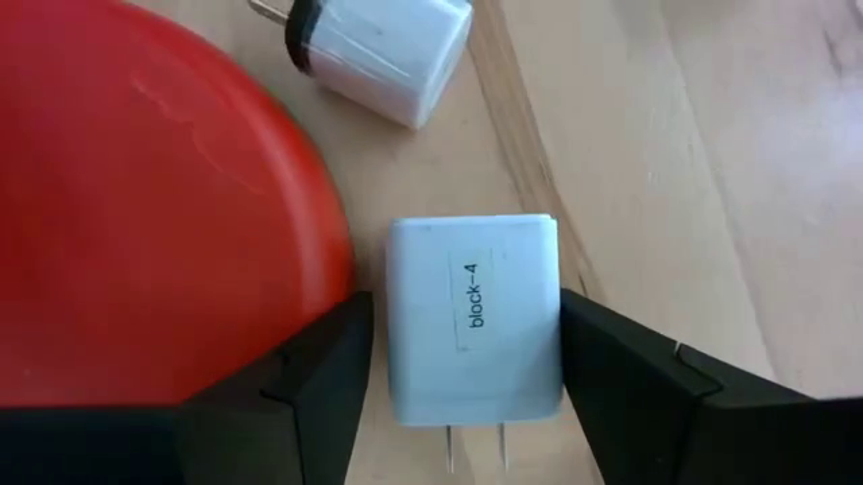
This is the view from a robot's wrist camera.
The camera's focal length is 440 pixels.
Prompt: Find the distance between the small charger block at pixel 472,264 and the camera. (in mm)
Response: 93

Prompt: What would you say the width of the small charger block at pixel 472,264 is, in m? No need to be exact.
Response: 0.04

